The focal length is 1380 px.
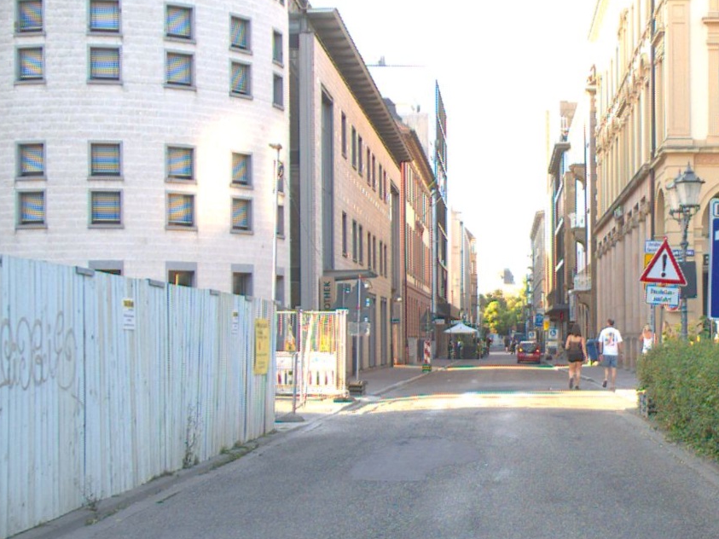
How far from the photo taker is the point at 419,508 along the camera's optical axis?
41.5ft

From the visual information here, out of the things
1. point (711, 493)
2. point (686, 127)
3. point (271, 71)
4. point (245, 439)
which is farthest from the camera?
point (686, 127)

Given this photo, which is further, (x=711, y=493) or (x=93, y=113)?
(x=93, y=113)

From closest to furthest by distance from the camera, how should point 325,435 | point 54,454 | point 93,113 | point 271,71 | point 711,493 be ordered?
point 54,454
point 711,493
point 325,435
point 93,113
point 271,71

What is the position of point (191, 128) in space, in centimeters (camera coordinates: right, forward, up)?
(-449, 3835, 362)

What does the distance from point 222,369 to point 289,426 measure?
299 inches

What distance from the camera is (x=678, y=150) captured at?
4397 cm

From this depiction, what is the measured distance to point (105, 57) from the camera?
1493 inches

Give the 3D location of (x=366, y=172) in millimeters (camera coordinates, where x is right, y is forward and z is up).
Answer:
(351, 61548, 4083)

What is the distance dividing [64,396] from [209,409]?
5438mm

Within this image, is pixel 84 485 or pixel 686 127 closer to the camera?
pixel 84 485

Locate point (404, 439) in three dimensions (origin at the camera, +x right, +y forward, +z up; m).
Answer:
(0.70, 21.48, -2.53)

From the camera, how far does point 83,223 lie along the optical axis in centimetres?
3753

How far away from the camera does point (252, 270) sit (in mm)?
39485

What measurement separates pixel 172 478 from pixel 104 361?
8.66 feet

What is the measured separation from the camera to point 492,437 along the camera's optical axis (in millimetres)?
20935

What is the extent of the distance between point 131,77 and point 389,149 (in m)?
38.8

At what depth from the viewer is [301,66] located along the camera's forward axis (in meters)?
45.5

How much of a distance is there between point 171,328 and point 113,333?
7.16 feet

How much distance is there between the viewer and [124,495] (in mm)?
13481

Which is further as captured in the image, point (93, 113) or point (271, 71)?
point (271, 71)

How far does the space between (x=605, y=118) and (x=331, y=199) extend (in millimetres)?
24251

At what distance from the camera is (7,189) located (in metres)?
38.0
